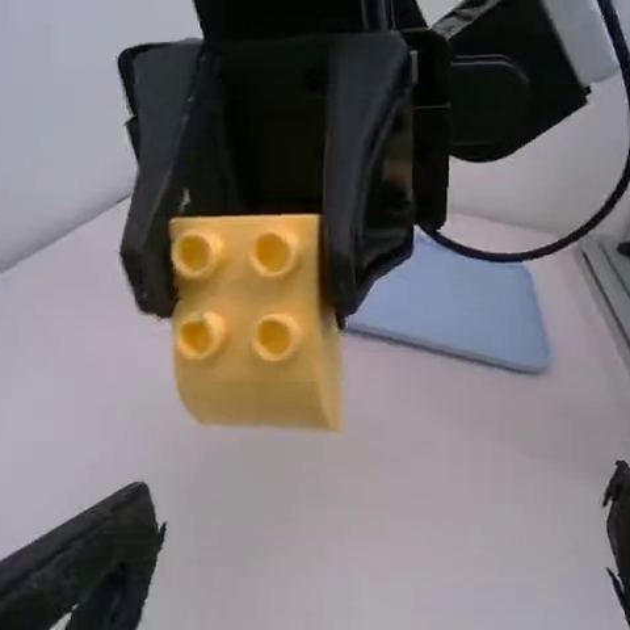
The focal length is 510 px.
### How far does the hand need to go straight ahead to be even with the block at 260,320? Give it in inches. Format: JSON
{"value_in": 0.7}

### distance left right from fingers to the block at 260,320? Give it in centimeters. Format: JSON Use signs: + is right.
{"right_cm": -2.3}

